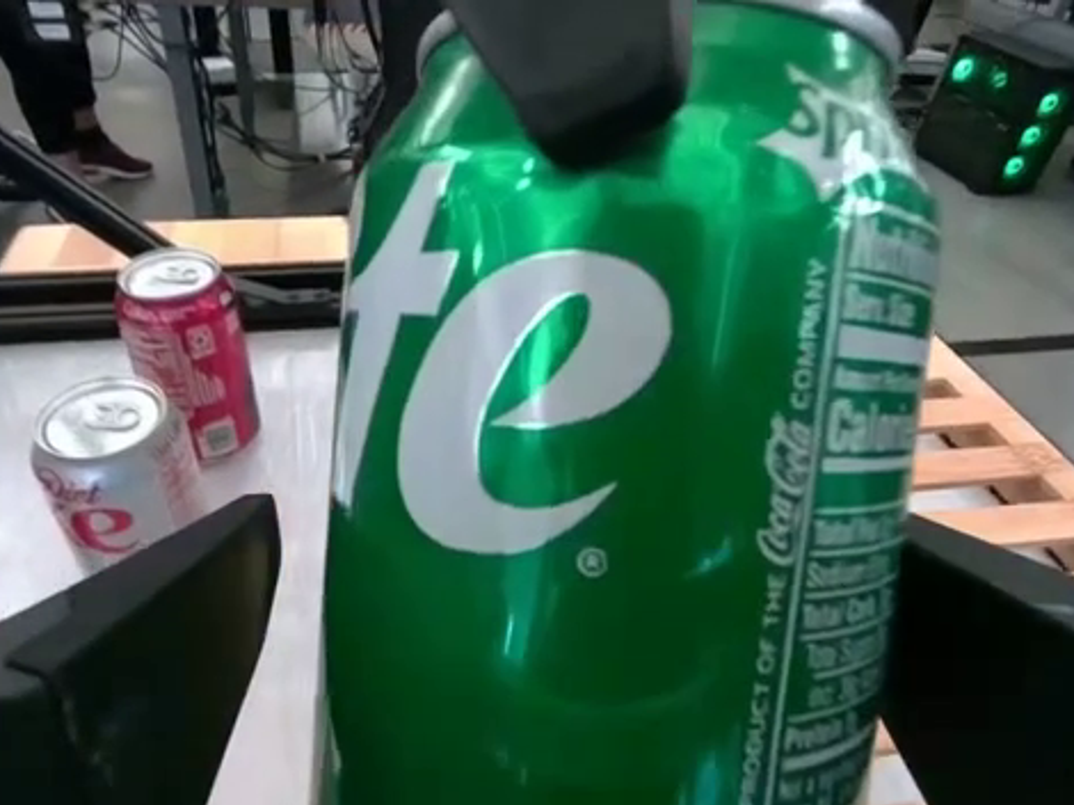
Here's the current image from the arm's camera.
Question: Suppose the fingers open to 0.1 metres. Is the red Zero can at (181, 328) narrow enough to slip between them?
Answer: Yes.

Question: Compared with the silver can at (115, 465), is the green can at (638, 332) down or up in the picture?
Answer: Up.

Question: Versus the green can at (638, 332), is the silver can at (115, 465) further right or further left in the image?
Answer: Left.

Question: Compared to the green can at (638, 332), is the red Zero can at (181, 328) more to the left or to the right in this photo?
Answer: Left.

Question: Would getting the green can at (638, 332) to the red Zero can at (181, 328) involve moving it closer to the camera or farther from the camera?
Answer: Farther.

